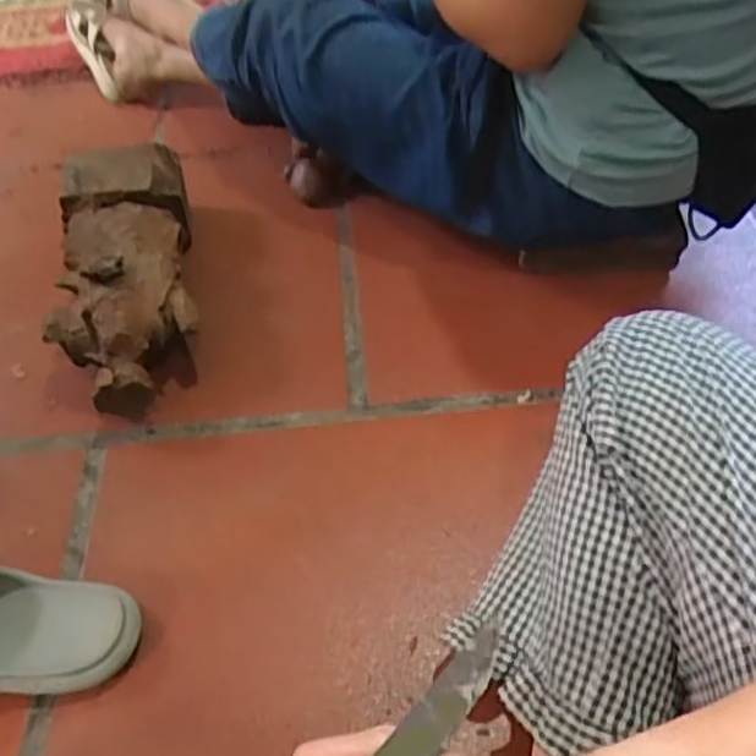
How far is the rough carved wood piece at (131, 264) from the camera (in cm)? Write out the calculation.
Endpoints: (148, 142), (112, 413)
Physical span: about 29.9 cm
Span in pixels = sqrt((148 - 112)^2 + (413 - 142)^2) = 273 px
Focal length: about 760 px
Distance = focal length * physical span / span in pixels = 760 * 29.9 / 273 = 83.2 cm
